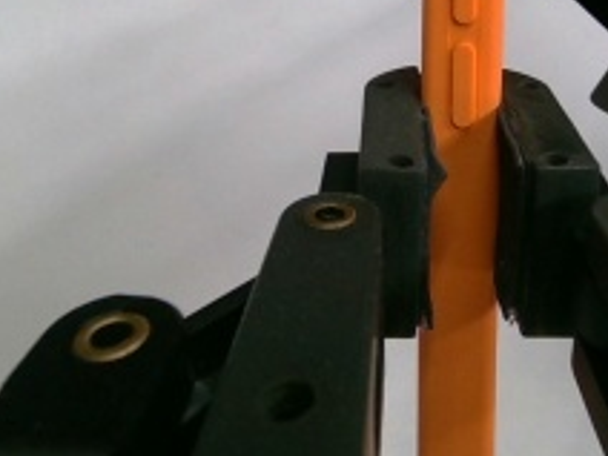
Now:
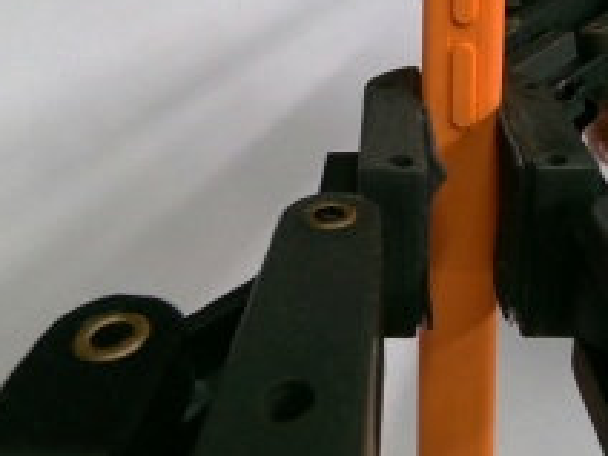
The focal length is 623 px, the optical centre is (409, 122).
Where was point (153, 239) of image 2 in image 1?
[280, 194]
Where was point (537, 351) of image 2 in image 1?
hidden
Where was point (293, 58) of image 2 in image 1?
[394, 45]
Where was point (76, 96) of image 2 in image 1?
[218, 66]
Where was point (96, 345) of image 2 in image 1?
on the gripper
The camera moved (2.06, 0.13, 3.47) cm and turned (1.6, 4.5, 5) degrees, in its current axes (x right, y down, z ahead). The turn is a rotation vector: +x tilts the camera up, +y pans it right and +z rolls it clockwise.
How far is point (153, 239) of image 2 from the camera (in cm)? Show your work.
Match in image 1: (280, 194)
Lens distortion: small
Without the rotation = (280, 194) rotated by (-1.6, -4.5, -5) degrees = (235, 227)
Parallax in x = 235 - 153 = 82 px
Pixels from centre = 235 - 409 = -174 px
Depth = (focal length × move right - pixels from centre × move ahead) / parallax = (623 × 2.06 - (-174) × 3.47) / 82 = (1283.38 - (-603.78)) / 82 = 1887.16 / 82 = 23.0 cm
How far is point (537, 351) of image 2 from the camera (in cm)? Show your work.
Match in image 1: hidden, so can't triangulate
Estimated depth ≈ 29.2 cm
